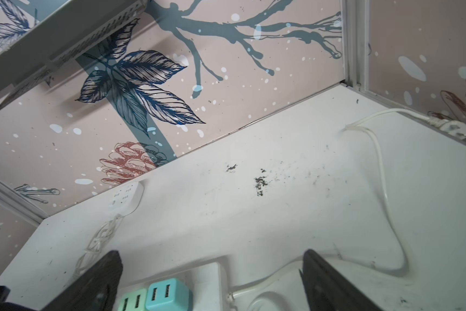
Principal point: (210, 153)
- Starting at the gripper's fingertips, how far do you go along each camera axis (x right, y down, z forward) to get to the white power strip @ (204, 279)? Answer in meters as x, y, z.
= (-0.009, 0.111, 0.157)
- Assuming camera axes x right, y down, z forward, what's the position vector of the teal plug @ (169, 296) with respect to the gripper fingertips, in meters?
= (-0.047, 0.102, 0.114)
